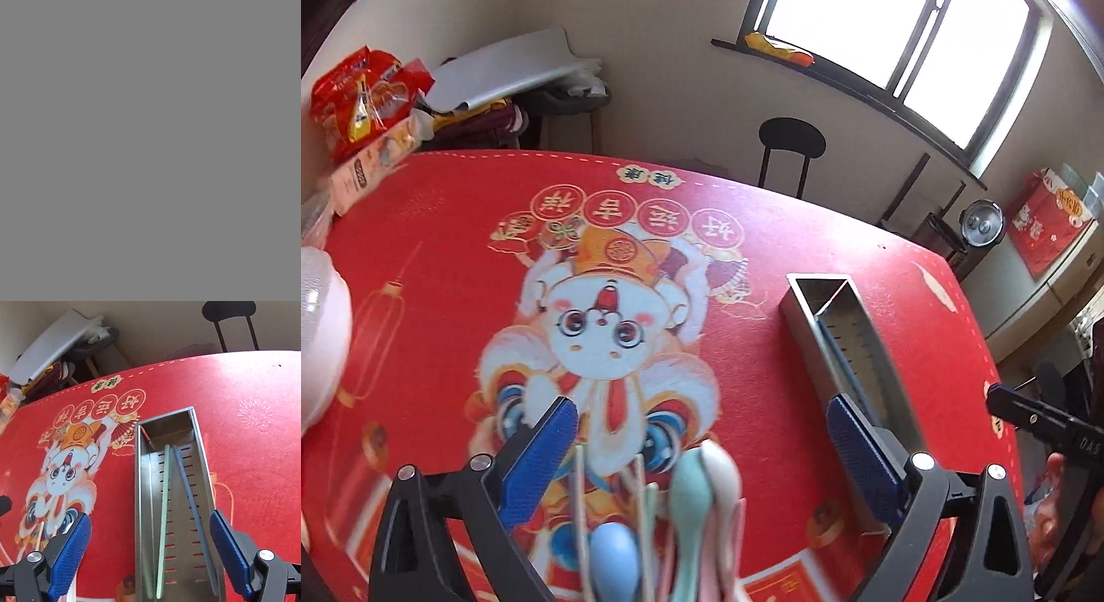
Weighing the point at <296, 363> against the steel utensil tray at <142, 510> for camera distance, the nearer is the steel utensil tray at <142, 510>.
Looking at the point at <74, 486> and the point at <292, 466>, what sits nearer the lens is the point at <292, 466>.
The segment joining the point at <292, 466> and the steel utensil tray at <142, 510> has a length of 22 centimeters.
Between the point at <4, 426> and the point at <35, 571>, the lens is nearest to the point at <35, 571>.
